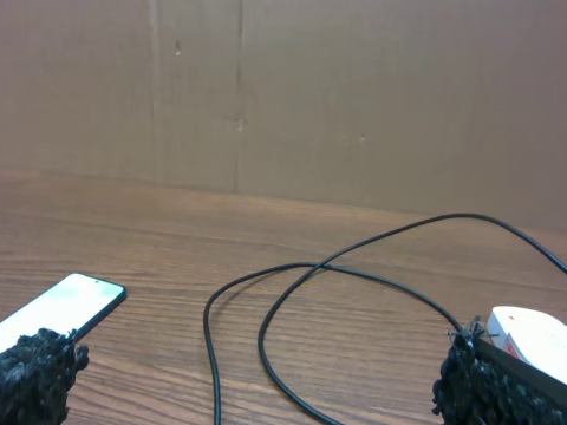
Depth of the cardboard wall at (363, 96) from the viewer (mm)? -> Approx. 569 millimetres
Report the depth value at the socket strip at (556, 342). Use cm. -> Approx. 29.4 centimetres
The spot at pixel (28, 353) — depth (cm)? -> Approx. 7.4 centimetres
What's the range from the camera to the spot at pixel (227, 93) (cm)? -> Approx. 59.6 centimetres
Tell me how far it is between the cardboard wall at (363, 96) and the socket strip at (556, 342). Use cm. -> Approx. 39.3 centimetres
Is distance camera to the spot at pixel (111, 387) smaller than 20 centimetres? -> No
